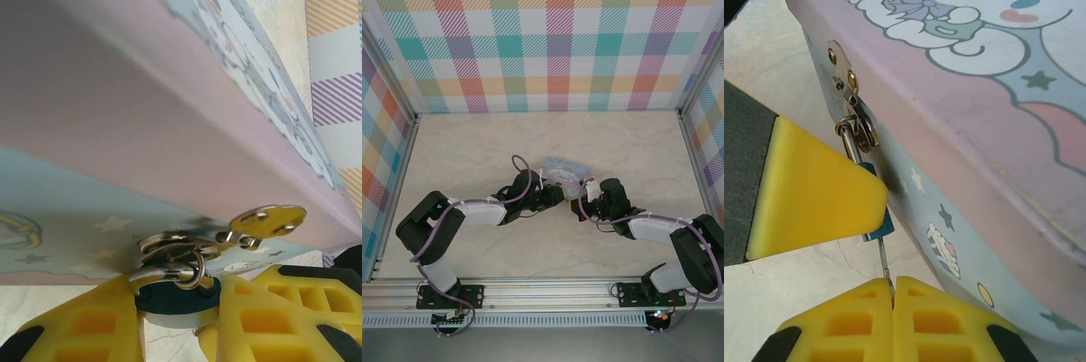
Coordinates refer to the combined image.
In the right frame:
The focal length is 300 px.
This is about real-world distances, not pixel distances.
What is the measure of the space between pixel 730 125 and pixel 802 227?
29mm

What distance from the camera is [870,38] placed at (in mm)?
77

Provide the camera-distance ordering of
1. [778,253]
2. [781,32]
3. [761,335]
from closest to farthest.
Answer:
[778,253] < [761,335] < [781,32]

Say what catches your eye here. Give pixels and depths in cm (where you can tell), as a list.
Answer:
- padlock [887,225]: 9.4 cm
- thin key [884,260]

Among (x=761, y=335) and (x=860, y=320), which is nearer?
(x=860, y=320)

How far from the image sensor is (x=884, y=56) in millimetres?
71

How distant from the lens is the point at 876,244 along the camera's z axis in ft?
0.60

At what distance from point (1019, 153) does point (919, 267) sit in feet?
0.42

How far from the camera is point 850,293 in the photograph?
78 mm

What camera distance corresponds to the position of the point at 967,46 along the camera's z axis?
67mm

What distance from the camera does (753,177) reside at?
0.215ft

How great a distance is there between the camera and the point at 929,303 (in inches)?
2.91

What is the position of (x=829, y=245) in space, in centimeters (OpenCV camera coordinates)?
(-5.2, 4.4, 19.9)

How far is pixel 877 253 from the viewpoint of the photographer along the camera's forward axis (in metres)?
0.18

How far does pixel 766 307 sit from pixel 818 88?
0.653 feet

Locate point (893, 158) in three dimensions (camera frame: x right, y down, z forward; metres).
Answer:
(-0.004, -0.007, 0.094)

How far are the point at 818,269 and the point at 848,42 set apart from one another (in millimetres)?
155

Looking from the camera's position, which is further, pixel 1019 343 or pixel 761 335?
pixel 761 335
